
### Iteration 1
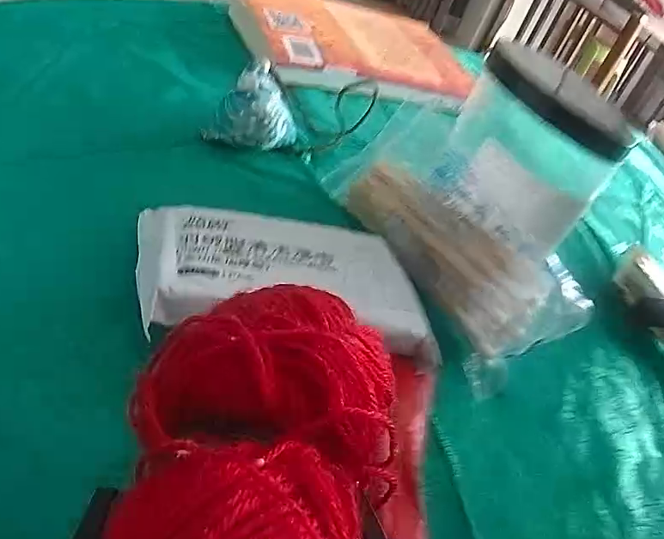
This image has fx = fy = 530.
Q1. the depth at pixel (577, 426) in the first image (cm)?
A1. 25.3

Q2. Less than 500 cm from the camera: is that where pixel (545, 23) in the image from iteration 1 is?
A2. Yes


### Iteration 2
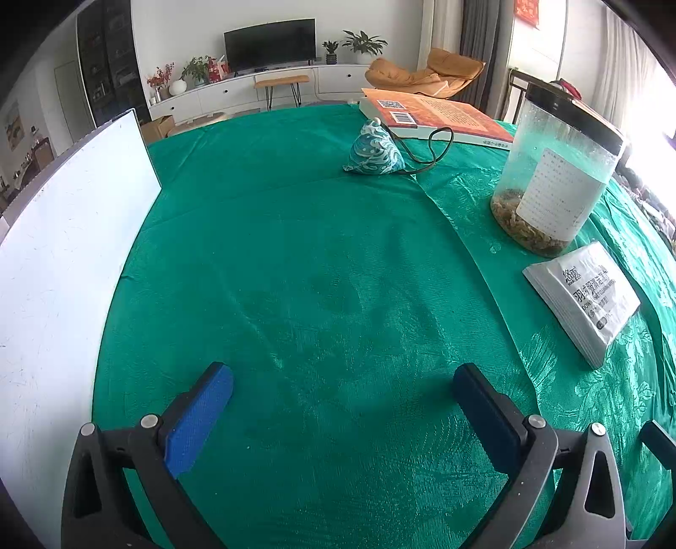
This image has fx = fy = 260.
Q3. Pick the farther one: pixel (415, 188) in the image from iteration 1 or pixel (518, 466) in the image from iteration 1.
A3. pixel (415, 188) in the image from iteration 1

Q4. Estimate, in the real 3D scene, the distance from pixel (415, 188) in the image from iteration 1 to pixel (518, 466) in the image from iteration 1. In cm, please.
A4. 14.0

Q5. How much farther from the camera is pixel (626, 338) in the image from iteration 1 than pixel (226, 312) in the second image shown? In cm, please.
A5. 19.7

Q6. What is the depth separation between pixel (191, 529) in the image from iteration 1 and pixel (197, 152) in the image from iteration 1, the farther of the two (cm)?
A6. 21.2

